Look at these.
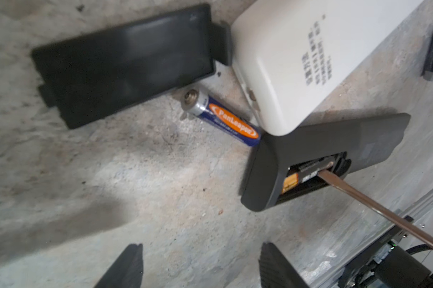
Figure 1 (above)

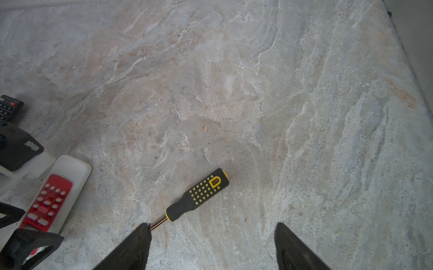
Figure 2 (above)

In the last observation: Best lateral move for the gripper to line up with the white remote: left.
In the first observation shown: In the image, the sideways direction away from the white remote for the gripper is left.
